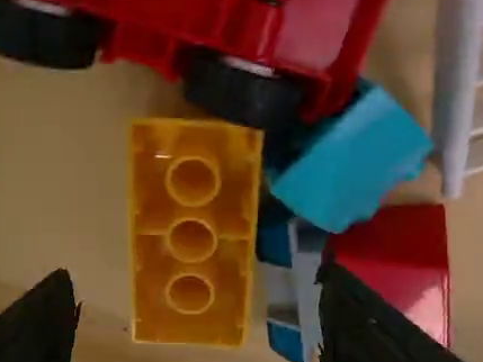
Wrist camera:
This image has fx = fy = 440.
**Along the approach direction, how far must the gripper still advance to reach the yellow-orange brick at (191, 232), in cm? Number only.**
2.3

